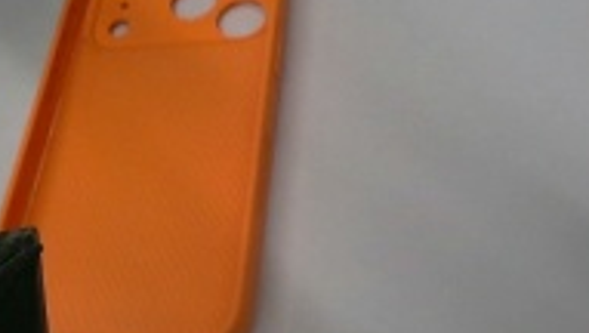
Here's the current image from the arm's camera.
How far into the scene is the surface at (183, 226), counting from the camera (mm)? 187 millimeters.
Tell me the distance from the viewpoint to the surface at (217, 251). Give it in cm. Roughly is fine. 18 centimeters.
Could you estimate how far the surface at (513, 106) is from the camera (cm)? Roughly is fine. 19 centimeters.
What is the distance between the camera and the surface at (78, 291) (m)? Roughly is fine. 0.18 meters.
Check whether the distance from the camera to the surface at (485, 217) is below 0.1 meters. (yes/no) No.
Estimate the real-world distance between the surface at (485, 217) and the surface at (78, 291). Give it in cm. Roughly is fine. 11 centimeters.
